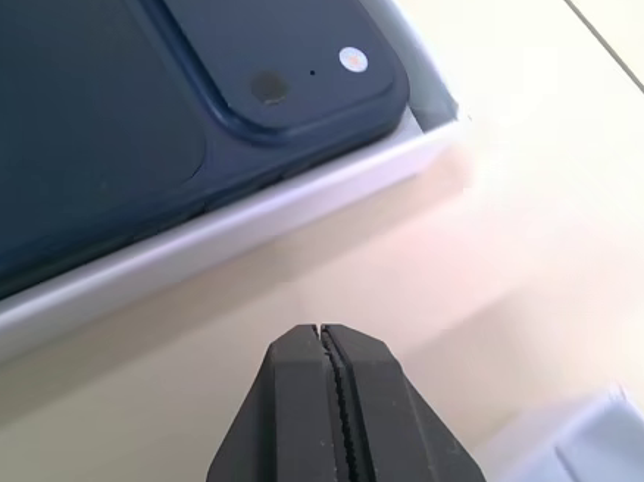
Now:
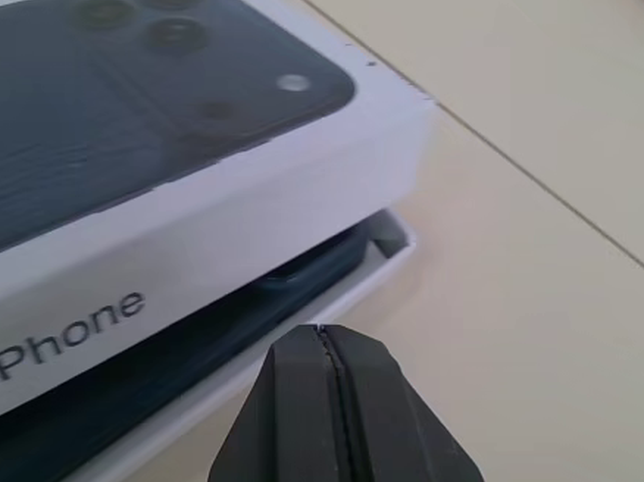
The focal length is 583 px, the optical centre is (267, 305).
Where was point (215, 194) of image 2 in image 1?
moved
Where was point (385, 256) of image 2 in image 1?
[426, 132]
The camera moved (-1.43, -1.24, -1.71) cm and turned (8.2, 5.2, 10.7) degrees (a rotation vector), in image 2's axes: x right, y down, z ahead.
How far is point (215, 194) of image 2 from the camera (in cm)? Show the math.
In image 1: it moved, so can't triangulate
Depth ~ 10.4 cm
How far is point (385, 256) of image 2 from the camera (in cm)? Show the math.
In image 1: (426, 132)
Lens distortion: small
Without the rotation = (426, 132) rotated by (-8.2, -5.2, -10.7) degrees = (341, 201)
Shift in y = 201 - 256 = -55 px
Pixels from centre = 201 - 305 = -104 px
Depth = (focal length * move down - pixels from centre * move ahead) / shift = (583 * (-1.24) - (-104) * (-1.71)) / (-55) = (-722.92 - 177.84) / (-55) = -900.76 / (-55) = 16.4 cm
